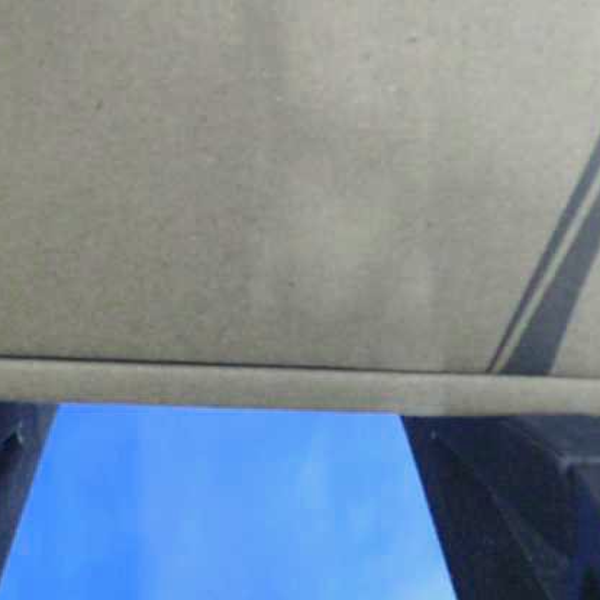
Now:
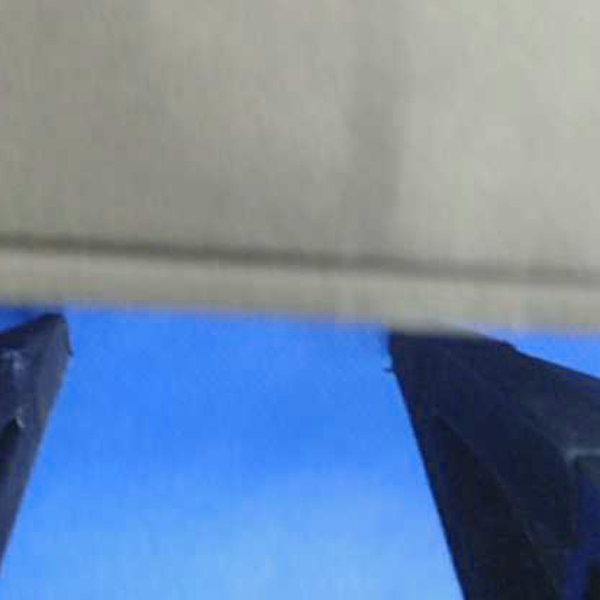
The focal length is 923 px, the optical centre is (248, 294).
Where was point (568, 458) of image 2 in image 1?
on the gripper
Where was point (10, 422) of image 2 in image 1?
on the gripper
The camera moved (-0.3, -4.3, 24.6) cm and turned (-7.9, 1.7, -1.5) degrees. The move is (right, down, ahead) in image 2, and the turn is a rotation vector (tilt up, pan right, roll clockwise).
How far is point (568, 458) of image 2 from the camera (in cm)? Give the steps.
Same point in image 1: it moves with the camera, so can't triangulate
Estimated depth: about 9.4 cm
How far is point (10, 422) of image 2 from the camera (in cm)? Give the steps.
Same point in image 1: it moves with the camera, so can't triangulate
Estimated depth: about 14.3 cm
